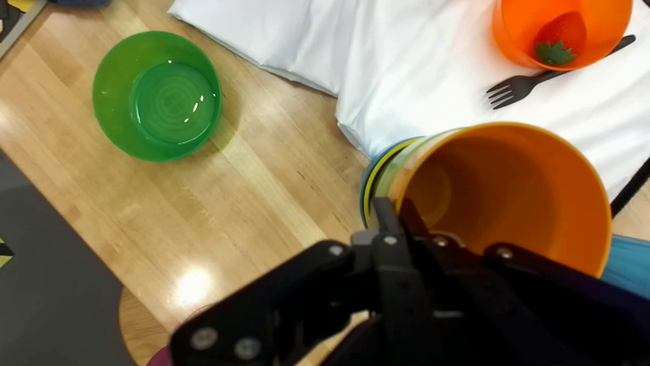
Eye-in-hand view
[INFO] nearest to cam (the spot at x=201, y=64|the spot at x=497, y=182): The spot at x=497, y=182
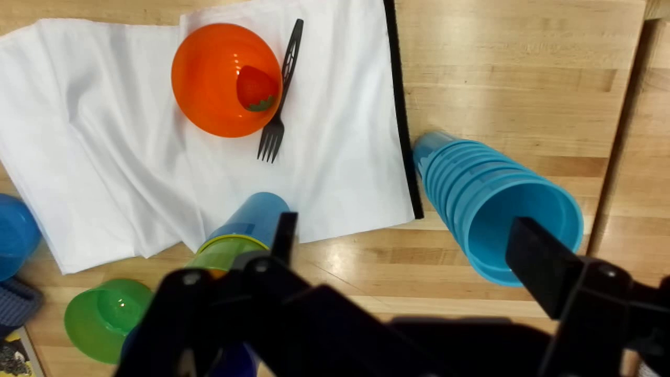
[INFO] nearest to cam (the spot at x=84, y=282|the spot at x=34, y=57): The spot at x=34, y=57
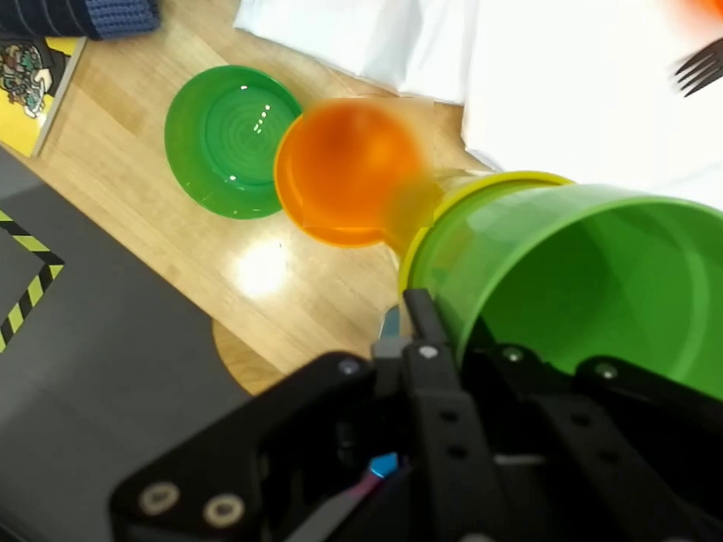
[INFO] nearest to cam (the spot at x=486, y=338|the spot at x=41, y=196): The spot at x=486, y=338
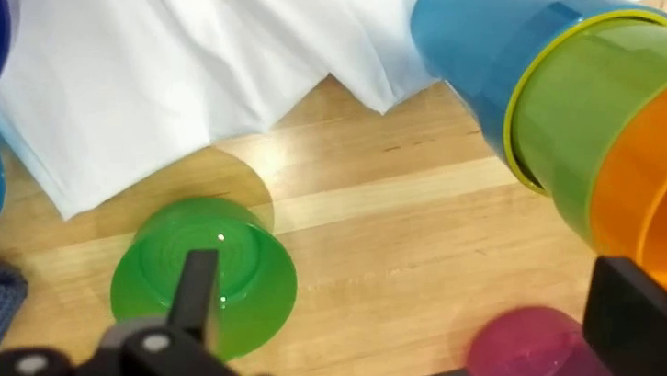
[INFO] nearest to cam (the spot at x=474, y=222|the spot at x=139, y=341): The spot at x=139, y=341
